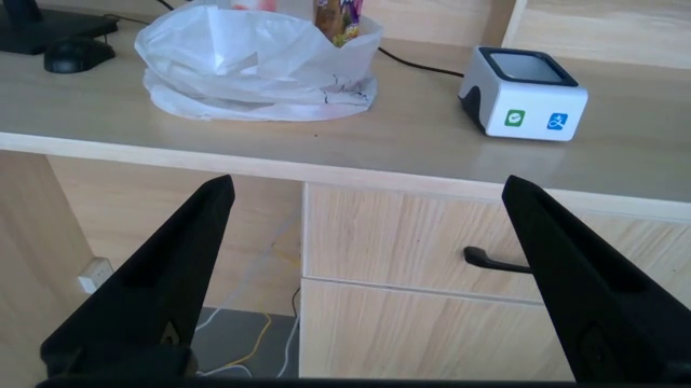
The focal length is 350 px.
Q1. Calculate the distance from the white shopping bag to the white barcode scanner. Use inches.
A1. 10.1 in

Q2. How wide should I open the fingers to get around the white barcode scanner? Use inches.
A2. 5.2 in

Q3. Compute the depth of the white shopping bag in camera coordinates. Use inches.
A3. 10.6 in

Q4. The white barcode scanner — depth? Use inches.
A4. 13.6 in

